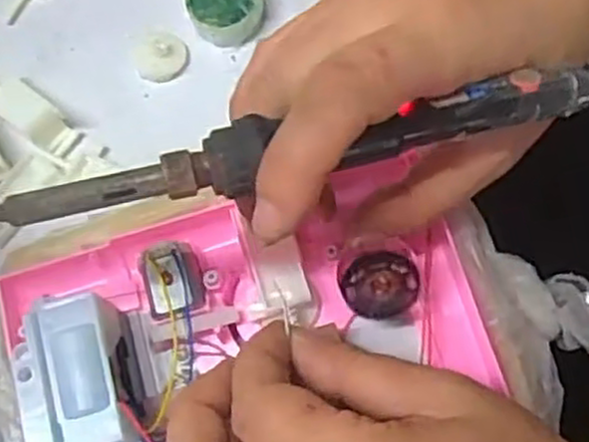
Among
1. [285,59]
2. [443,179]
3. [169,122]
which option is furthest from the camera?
[169,122]

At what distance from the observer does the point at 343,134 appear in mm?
192

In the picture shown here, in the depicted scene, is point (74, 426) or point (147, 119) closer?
point (74, 426)

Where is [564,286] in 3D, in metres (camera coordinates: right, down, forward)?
(0.102, 0.025, 0.285)

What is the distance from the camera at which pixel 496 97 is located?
21.9 cm

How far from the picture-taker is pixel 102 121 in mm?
343

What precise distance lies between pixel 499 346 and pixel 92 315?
0.140 metres

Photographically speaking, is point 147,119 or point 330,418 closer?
point 330,418

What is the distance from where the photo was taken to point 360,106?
192 mm

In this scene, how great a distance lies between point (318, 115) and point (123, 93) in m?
0.180

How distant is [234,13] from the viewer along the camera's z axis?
1.110 feet

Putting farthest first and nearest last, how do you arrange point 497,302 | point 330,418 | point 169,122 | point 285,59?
point 169,122
point 497,302
point 285,59
point 330,418

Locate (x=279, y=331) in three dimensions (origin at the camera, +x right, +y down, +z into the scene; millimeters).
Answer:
(-5, 35, 244)

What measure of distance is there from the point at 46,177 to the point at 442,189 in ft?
0.578

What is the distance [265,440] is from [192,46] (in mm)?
205

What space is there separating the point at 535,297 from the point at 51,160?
207 mm

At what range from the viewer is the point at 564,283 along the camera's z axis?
11.26 inches

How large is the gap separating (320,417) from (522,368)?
9.8 centimetres

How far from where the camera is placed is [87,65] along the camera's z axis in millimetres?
353

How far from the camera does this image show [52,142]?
336 millimetres

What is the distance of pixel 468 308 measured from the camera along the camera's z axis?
0.896ft

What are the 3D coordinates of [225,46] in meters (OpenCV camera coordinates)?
(-0.031, -0.079, 0.350)

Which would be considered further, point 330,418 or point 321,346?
point 321,346
